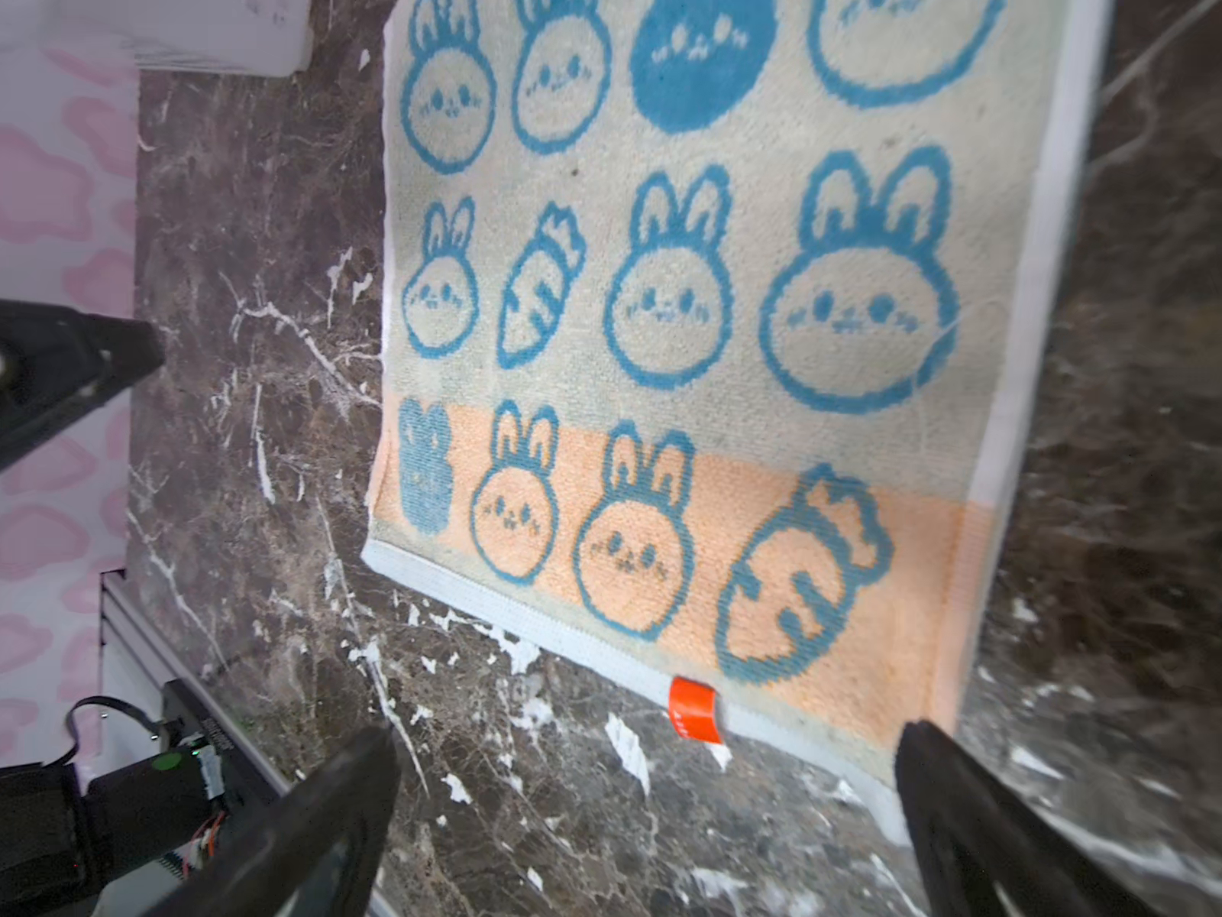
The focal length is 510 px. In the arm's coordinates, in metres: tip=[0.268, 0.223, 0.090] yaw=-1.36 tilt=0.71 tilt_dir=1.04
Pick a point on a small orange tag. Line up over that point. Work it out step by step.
Small orange tag: pixel (696, 708)
Spot straight below the gripper: (769, 631)
Gap right in the picture: about -0.025 m
Gap up in the picture: about -0.029 m
Picture right, in the arm's axes = (cos(yaw), sin(yaw)) = (cos(-1.36), sin(-1.36)) = (0.209, -0.978)
Picture up, in the arm's axes = (-sin(yaw), cos(yaw)) = (0.978, 0.209)
Move = gap right * picture right + gap up * picture up = -0.025 * (0.209, -0.978) + (-0.029) * (0.978, 0.209) = (-0.034, 0.018) m
New position = tip + move = (0.268, 0.223) + (-0.034, 0.018) = (0.234, 0.241) m
Length of the move = sqrt((-0.034)^2 + 0.018^2) = 0.038 m
Lined up before the move (within 0.02 m)? 0.038 >= 0.02, so no
